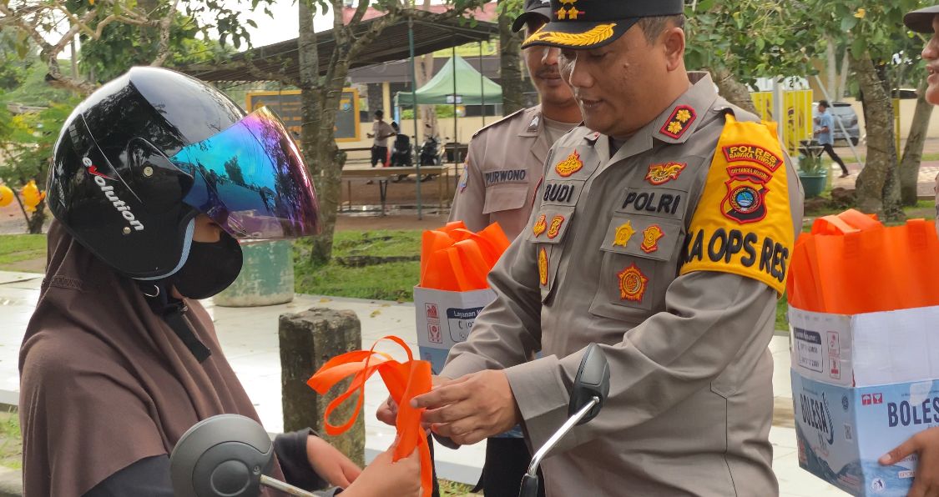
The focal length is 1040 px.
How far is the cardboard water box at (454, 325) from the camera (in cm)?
378.9
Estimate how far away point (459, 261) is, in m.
3.773
